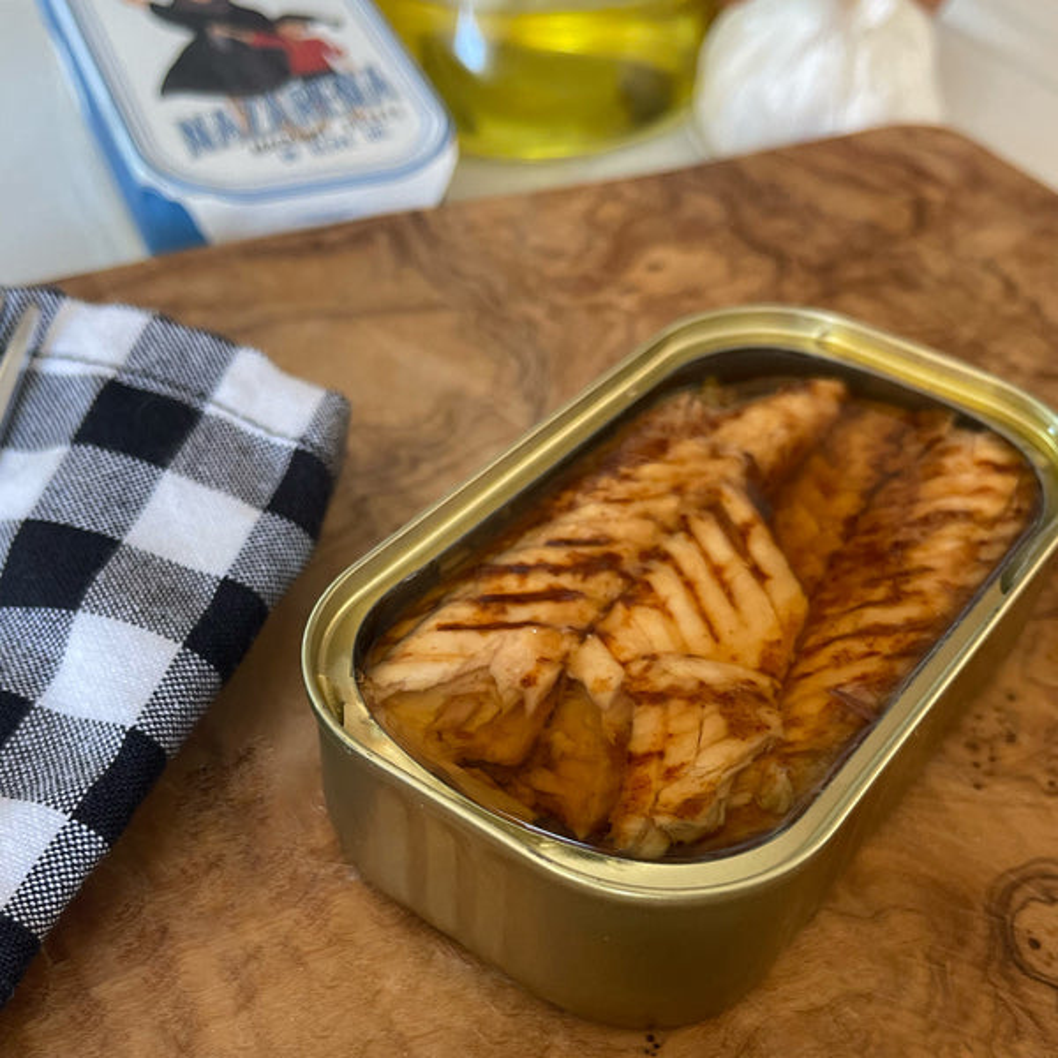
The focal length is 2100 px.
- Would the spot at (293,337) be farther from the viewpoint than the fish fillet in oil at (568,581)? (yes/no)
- yes
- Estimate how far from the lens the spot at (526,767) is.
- 27.9 cm
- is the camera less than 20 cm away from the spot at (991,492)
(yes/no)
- no
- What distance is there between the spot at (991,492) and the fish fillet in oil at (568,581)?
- 6.9 cm
